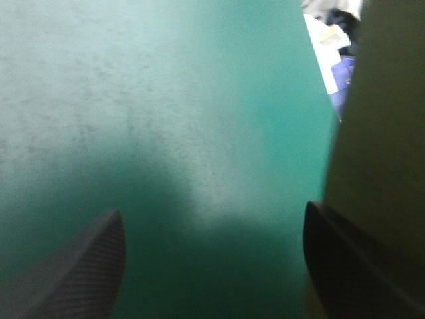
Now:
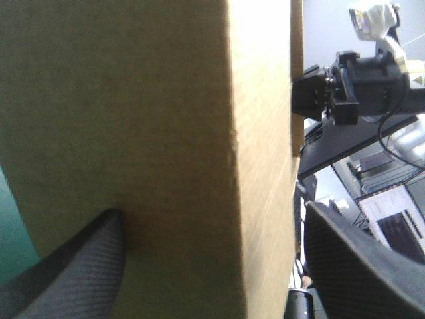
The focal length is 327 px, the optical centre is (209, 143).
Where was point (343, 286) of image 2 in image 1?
on the gripper
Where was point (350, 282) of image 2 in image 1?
on the gripper
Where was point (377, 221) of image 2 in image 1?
out of view
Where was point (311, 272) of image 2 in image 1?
on the gripper
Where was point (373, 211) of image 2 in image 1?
out of view
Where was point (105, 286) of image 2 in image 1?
on the gripper
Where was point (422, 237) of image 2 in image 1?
out of view
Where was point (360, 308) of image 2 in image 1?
on the gripper
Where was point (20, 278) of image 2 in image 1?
on the gripper
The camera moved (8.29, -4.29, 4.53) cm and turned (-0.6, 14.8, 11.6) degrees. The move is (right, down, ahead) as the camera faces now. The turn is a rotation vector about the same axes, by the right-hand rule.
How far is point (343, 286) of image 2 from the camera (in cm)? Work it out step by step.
Match in image 1: it moves with the camera, so can't triangulate
Depth ≈ 9.0 cm
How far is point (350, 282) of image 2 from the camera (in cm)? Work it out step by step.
Match in image 1: it moves with the camera, so can't triangulate
Depth ≈ 8.5 cm
